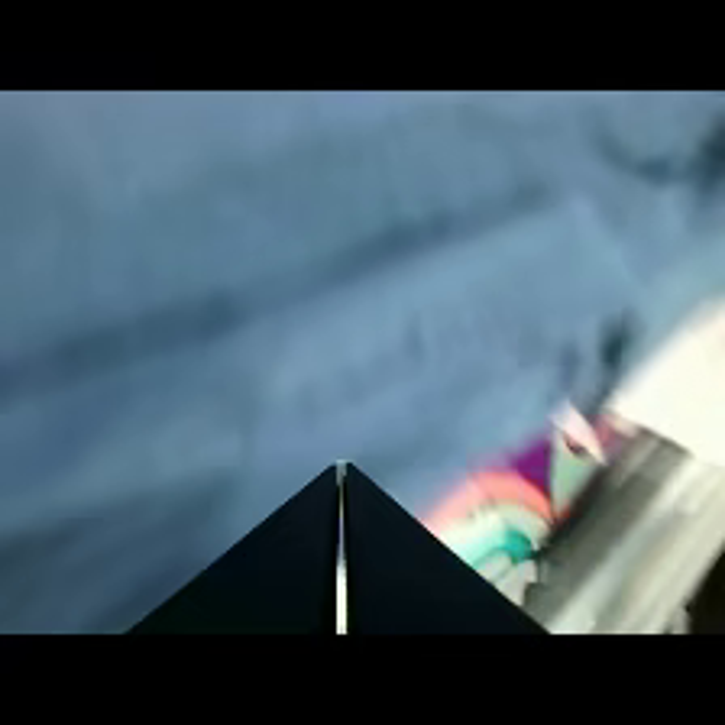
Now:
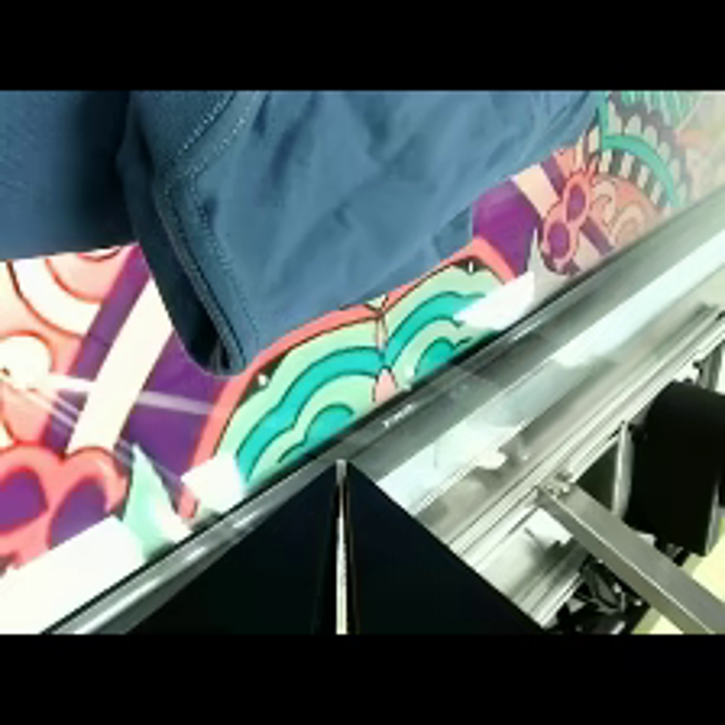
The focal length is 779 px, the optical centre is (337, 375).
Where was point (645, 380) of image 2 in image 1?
[703, 531]
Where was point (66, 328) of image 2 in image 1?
out of view
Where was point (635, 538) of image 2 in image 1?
out of view
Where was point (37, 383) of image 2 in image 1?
out of view
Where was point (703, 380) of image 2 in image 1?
out of view
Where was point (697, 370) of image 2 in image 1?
out of view
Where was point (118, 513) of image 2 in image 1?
out of view
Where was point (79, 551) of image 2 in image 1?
out of view
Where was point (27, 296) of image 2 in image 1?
out of view
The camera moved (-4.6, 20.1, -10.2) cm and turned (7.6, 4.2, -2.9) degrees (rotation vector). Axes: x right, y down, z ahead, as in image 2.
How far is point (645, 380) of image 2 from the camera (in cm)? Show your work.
Same point in image 1: (703, 531)
Lens distortion: small
Corrected for the turn = (703, 531) rotated by (-7.6, -4.2, 2.9) degrees = (637, 653)
Disparity in y = 653 - 380 = 273 px
Pixels from centre = 653 - 375 = 278 px
Depth = (focal length * move down - pixels from centre * move ahead) / disparity = (779 * 20.1 - 278 * (-10.2)) / 273 = (15657.9 - (-2835.6)) / 273 = 18493.5 / 273 = 67.7 cm
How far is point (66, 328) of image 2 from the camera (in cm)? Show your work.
Same point in image 1: out of view, so can't triangulate
Depth: about 28.4 cm
